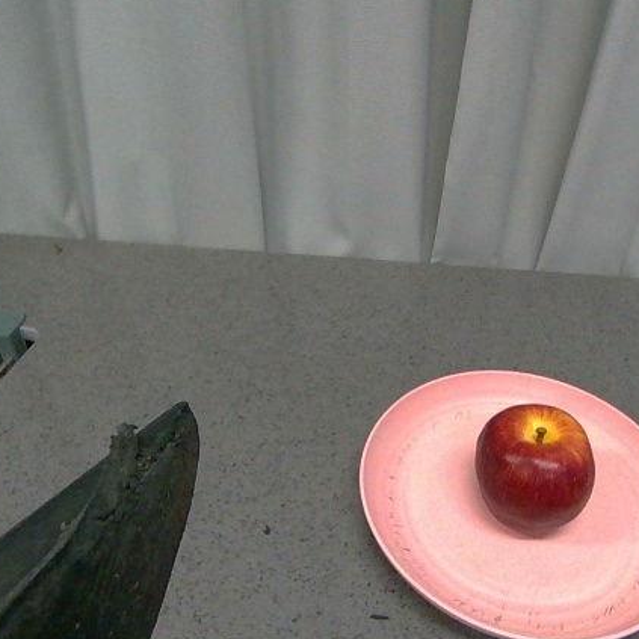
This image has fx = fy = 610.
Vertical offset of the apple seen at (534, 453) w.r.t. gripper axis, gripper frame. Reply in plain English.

It's 20 cm down.

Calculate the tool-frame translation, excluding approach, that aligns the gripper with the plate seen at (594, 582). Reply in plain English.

Move the gripper 12 cm to the right and 27 cm down.

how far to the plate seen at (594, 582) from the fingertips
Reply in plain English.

That's about 34 cm.

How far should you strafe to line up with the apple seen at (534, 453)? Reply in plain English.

Probably 8 cm to the right.

